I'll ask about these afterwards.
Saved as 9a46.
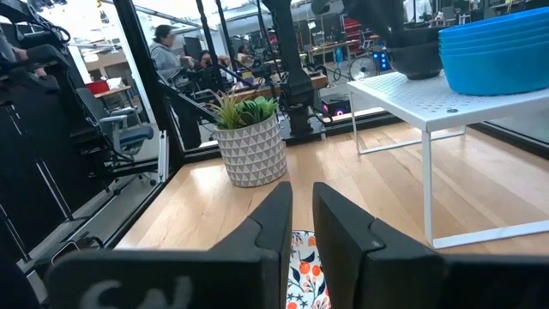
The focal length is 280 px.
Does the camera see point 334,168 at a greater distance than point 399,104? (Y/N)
Y.
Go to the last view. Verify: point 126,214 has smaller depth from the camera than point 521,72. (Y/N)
N.
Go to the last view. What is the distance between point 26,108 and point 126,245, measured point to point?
Approx. 286.8 cm.
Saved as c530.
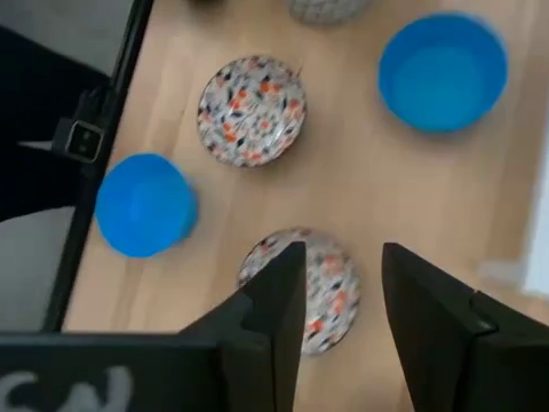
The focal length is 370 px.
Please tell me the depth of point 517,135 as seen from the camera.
Approx. 35.9 cm.
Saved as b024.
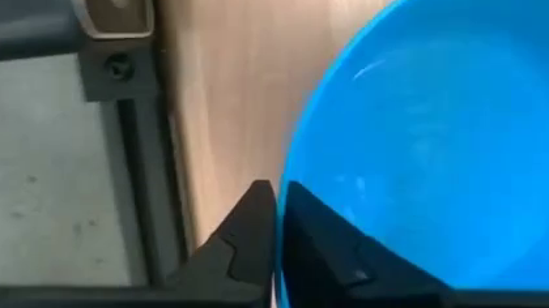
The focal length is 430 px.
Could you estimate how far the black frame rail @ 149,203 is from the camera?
Approx. 14.5 cm.
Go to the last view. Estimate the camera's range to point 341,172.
Approx. 13.7 cm.
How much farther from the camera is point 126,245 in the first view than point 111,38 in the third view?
37.5 cm.
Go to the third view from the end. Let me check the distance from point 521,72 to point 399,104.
Approx. 11.5 cm.
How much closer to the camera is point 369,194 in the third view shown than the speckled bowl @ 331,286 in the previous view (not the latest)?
22.0 cm.
